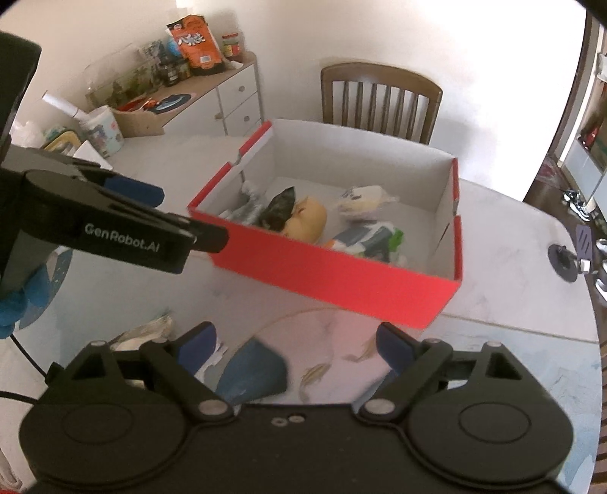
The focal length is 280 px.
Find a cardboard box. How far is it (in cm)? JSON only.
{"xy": [325, 160], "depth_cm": 40.9}
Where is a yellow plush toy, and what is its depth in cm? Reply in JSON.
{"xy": [306, 224], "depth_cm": 34.3}
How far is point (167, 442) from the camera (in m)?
0.042
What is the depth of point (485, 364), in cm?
6.8
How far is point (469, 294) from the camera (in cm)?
31.9
